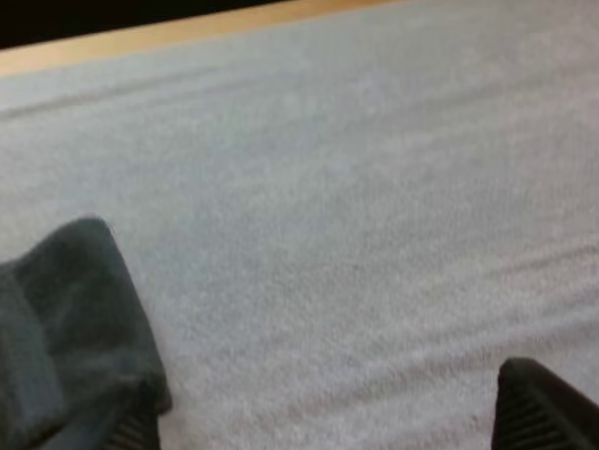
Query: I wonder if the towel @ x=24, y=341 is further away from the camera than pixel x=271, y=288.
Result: Nope.
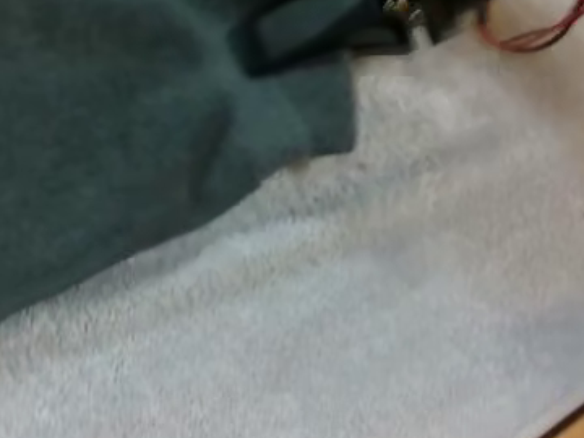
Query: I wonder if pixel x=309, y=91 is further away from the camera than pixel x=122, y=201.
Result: Yep.
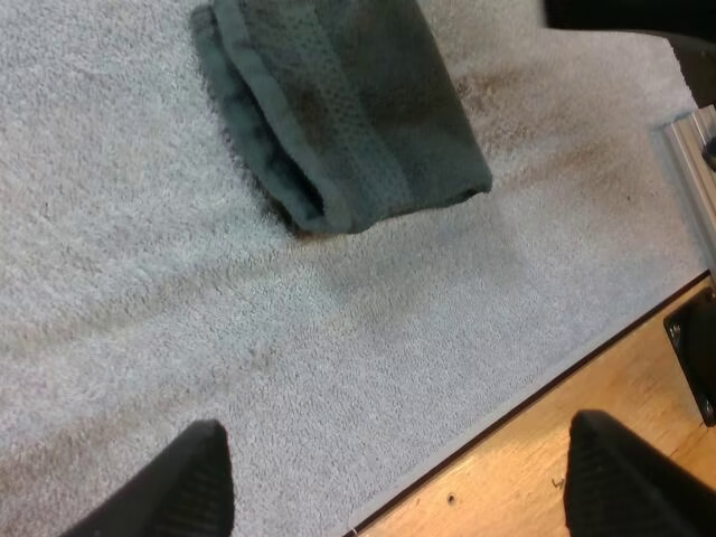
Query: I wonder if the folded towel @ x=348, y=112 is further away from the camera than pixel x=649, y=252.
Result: Nope.
